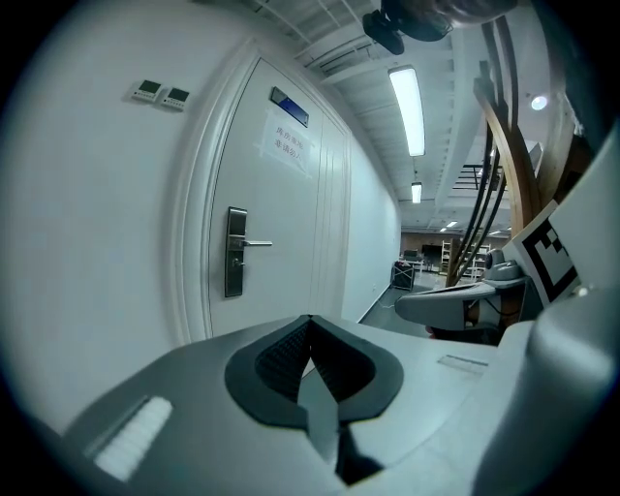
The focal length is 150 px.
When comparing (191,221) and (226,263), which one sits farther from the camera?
(226,263)

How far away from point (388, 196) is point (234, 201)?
2.806m

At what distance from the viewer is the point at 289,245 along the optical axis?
0.698 m

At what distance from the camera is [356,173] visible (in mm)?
1259

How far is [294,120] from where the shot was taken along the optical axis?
2.098 feet

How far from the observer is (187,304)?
0.365 m

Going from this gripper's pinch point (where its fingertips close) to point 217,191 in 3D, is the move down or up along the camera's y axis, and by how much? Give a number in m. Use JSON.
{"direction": "up", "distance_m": 0.236}

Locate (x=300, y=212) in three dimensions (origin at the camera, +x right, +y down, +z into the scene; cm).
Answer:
(-4.8, -17.1, 74.2)

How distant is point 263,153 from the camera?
54.0cm

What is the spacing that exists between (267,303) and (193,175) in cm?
57.0

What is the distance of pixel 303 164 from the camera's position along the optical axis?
2.386 feet

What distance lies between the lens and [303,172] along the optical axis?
73.3 cm

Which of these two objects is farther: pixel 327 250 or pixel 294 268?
pixel 327 250

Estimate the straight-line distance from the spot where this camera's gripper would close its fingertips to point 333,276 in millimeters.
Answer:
968

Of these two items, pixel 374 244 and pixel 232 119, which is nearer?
pixel 232 119

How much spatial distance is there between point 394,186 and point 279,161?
3.315m

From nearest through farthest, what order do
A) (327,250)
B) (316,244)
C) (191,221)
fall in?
(191,221), (316,244), (327,250)

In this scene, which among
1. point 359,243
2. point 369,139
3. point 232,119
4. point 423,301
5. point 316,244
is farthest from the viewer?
point 369,139

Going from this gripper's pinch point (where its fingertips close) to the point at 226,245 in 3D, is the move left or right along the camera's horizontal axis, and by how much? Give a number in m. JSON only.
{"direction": "left", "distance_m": 0.300}

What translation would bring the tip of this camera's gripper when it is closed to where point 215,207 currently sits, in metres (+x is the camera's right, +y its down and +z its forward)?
(-0.322, -0.180, 0.320)

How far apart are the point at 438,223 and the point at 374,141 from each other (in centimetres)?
319.7

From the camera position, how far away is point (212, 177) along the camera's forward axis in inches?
15.94

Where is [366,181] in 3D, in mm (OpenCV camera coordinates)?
(629, -717, 1500)

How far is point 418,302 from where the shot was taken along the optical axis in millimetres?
111

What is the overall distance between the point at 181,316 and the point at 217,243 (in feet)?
0.877

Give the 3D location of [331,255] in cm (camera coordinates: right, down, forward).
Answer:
(14.9, 6.6, 100.1)

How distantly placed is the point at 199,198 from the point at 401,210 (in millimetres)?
4304
